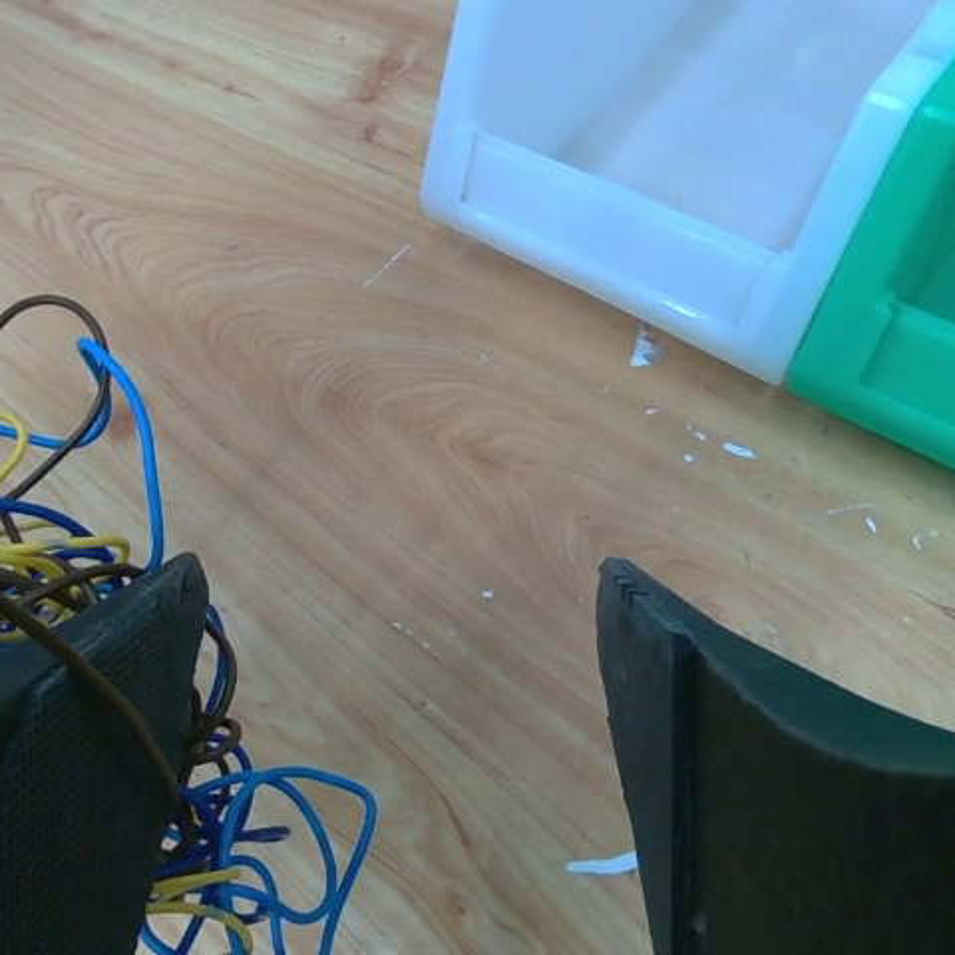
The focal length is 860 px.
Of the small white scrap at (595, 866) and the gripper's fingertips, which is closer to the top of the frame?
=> The gripper's fingertips
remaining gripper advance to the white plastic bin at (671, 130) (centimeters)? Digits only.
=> 19.2
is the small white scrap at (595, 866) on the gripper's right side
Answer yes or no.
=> Yes
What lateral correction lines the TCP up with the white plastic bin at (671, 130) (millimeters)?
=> right 84
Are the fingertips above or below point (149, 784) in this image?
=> Above
